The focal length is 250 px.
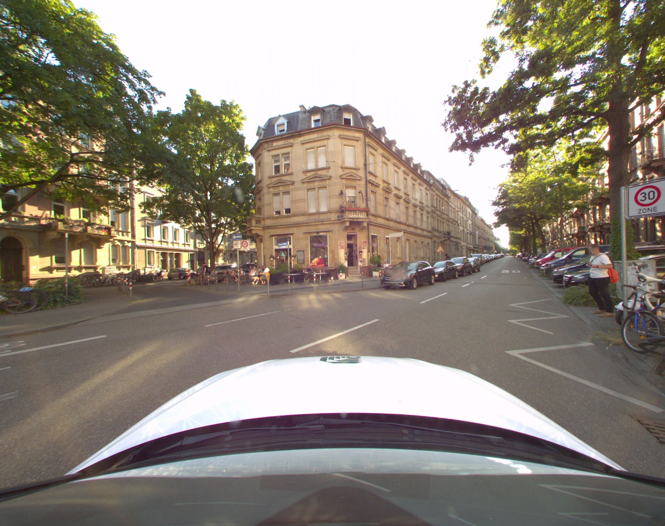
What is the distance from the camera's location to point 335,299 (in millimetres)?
10661

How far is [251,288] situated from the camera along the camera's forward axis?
16539mm

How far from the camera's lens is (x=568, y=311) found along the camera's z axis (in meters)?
6.93

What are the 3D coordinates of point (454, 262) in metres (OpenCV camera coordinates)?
(9.12, 0.06, 19.37)

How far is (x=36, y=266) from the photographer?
18876 millimetres

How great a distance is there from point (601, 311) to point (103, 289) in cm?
2746

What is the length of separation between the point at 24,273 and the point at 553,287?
34.2 metres

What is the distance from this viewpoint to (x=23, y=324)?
24.0 ft

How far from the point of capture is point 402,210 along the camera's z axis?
28.2 metres

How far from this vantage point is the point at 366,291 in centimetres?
1306

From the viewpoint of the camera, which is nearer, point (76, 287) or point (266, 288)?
point (76, 287)

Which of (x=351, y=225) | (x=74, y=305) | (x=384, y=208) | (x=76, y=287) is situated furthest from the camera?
(x=384, y=208)

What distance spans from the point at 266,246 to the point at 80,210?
16953 mm

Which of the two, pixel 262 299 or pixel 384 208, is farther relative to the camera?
pixel 384 208

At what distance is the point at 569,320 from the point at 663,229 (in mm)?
25627

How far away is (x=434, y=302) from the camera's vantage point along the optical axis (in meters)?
8.74

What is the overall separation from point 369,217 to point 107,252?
1024 inches

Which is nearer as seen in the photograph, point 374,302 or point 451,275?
point 374,302

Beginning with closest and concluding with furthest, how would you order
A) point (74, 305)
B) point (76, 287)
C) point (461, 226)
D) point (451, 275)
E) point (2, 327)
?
point (2, 327), point (74, 305), point (76, 287), point (451, 275), point (461, 226)

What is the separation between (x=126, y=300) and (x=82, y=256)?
55.1 ft

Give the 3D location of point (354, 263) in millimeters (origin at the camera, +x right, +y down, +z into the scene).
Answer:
(1531, 185, 21924)

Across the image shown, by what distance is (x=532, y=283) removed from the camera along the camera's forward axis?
46.3 feet

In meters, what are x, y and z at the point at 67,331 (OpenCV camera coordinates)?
(-7.32, 1.86, 6.75)
